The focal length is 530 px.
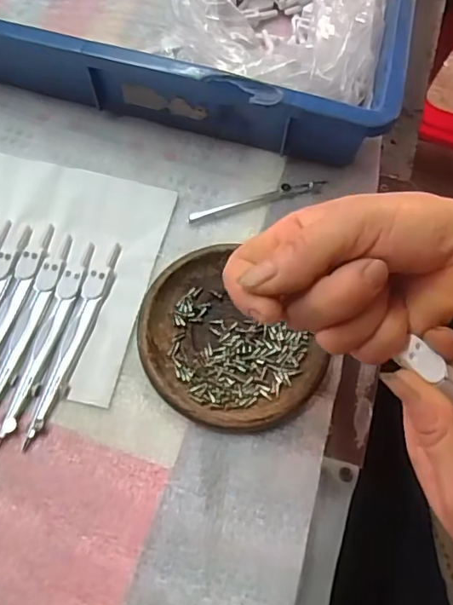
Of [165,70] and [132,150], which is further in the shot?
[132,150]

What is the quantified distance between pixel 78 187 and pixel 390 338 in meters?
0.246

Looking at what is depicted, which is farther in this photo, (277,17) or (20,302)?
(277,17)

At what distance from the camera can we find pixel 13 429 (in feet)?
1.071

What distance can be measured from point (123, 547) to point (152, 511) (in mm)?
21

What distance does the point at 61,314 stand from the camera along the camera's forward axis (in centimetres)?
34.7

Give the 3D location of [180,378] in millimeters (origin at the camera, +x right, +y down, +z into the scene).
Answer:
(-27, 41, 326)

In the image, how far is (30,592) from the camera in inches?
11.85

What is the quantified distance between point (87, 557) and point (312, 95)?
294 mm

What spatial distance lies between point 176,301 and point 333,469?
0.133 metres

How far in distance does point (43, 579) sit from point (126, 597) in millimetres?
44

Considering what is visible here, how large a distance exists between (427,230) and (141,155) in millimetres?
236

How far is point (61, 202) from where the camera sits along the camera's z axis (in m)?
0.372

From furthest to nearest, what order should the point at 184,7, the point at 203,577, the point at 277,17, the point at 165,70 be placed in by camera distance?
1. the point at 277,17
2. the point at 184,7
3. the point at 165,70
4. the point at 203,577

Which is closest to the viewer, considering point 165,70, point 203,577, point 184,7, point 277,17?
point 203,577

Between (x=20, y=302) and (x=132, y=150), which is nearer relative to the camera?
(x=20, y=302)

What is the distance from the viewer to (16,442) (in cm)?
32.5

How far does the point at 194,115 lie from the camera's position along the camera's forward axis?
378 mm

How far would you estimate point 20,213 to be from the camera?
37.1 centimetres

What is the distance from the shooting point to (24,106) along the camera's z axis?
409mm

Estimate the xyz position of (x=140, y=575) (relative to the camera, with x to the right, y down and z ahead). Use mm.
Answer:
(-43, 132, 300)

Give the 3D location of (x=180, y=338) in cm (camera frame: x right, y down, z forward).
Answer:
(-2.8, 1.8, 33.5)

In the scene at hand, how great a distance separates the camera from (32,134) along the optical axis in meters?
0.398
